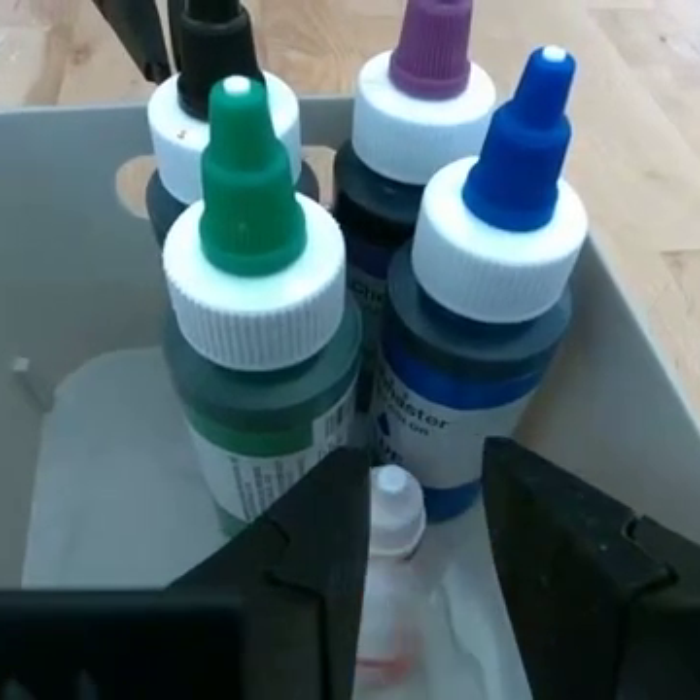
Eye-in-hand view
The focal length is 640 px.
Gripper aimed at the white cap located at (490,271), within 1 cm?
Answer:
No.
